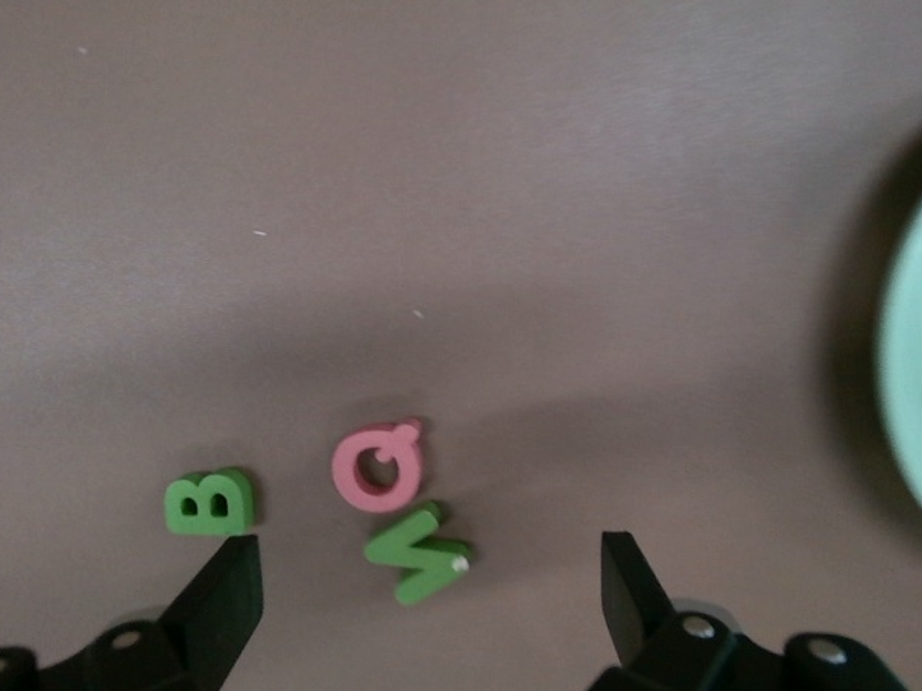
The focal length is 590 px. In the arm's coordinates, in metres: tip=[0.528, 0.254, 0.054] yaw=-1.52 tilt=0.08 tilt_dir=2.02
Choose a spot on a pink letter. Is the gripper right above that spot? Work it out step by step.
Pink letter: at (394, 441)
Spot straight below the gripper: (451, 466)
Error right in the image ≈ -0.020 m
Error up in the image ≈ 0.012 m
Image right, in the arm's axes = (cos(yaw), sin(yaw)) = (cos(-1.52), sin(-1.52)) = (0.051, -0.999)
Image up, in the arm's axes = (-sin(yaw), cos(yaw)) = (0.999, 0.051)
Move = error right · image right + error up · image up = -0.020 · (0.051, -0.999) + 0.012 · (0.999, 0.051) = (0.011, 0.021) m
Target = tip + move = (0.528, 0.254) + (0.011, 0.021) = (0.539, 0.275) m
Length of the move = √(0.011² + 0.021²) = 0.024 m
Lined up (within 0.02 m)? 0.024 ≥ 0.02, so no
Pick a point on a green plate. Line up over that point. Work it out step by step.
Green plate: at (916, 312)
Spot straight below the gripper: (451, 466)
Error right in the image ≈ 0.158 m
Error up in the image ≈ 0.060 m
Image right, in the arm's axes = (cos(yaw), sin(yaw)) = (cos(-1.52), sin(-1.52)) = (0.051, -0.999)
Image up, in the arm's axes = (-sin(yaw), cos(yaw)) = (0.999, 0.051)
Move = error right · image right + error up · image up = 0.158 · (0.051, -0.999) + 0.060 · (0.999, 0.051) = (0.068, -0.155) m
Target = tip + move = (0.528, 0.254) + (0.068, -0.155) = (0.596, 0.099) m
Length of the move = √(0.068² + (-0.155)²) = 0.169 m
Lined up to begin with (within 0.02 m)? 0.169 ≥ 0.02, so no
